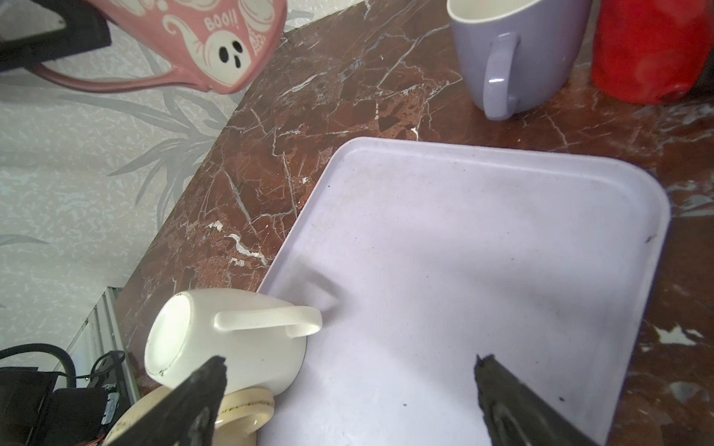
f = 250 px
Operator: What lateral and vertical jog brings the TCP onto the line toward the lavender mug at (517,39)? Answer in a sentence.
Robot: Aligning the claw with the lavender mug at (517,39) in the end effector's frame takes 11.0 centimeters right and 11.4 centimeters up.
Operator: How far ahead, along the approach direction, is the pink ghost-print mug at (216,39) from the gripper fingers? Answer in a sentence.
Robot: Depth-wise, along the approach, the pink ghost-print mug at (216,39) lies in front of the fingers by 11.4 centimeters.
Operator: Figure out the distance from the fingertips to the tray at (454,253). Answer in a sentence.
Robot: Measured from the fingertips, the tray is 13.6 centimeters away.
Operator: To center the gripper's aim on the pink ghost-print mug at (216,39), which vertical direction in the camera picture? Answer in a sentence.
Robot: Aiming the end effector at the pink ghost-print mug at (216,39) requires, in the camera image, a move up.
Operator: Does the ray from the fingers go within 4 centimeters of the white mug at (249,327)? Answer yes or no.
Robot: no
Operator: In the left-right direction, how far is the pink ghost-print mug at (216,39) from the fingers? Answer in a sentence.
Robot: Measured left/right from the fingertips, the pink ghost-print mug at (216,39) sits 7.3 centimeters left.
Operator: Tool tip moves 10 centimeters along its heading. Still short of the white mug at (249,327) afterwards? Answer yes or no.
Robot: no
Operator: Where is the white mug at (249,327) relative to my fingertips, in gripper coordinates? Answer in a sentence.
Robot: Measured from the fingertips in the gripper's frame, the white mug at (249,327) lies 6.9 centimeters left, 5.6 centimeters down and 7.0 centimeters forward.
